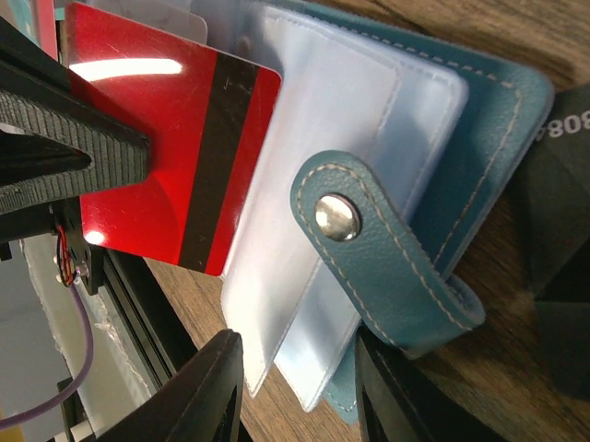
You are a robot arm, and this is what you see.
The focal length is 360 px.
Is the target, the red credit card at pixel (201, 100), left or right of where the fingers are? left
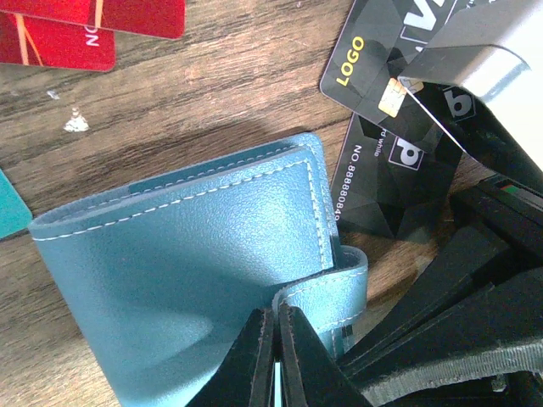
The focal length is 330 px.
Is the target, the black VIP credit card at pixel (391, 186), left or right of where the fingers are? right
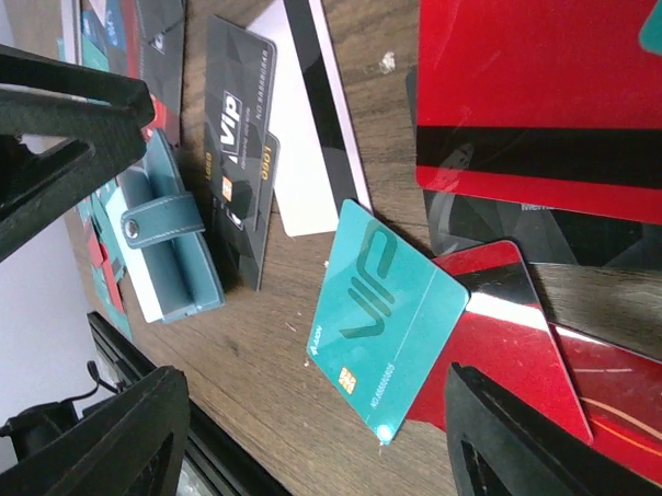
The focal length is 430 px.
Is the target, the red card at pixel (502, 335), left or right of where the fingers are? right
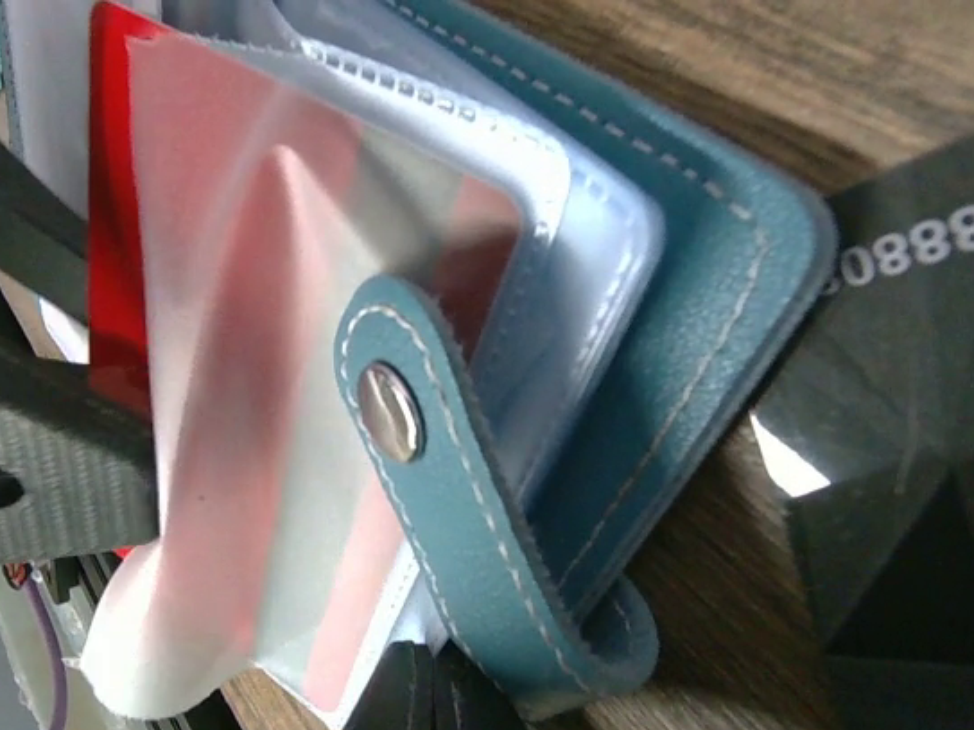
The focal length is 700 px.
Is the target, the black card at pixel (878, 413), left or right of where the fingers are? right
